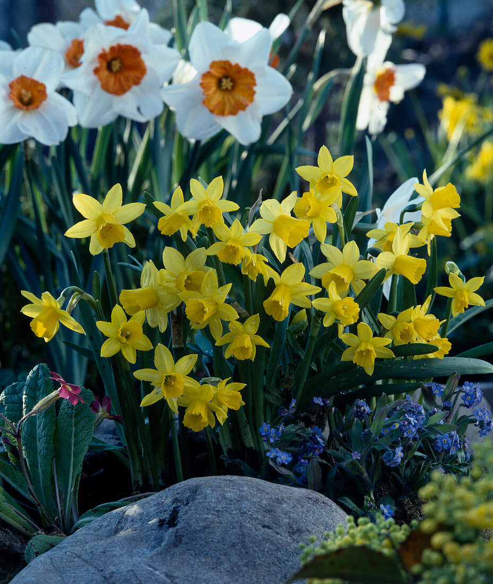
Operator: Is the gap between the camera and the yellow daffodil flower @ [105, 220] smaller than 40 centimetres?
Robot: no
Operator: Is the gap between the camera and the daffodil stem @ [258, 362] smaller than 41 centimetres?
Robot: no
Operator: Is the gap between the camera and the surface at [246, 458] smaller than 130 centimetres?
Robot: yes
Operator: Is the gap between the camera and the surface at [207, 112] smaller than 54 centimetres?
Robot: no
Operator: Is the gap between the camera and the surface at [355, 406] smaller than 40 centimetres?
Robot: no
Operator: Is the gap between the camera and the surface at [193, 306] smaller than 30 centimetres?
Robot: no
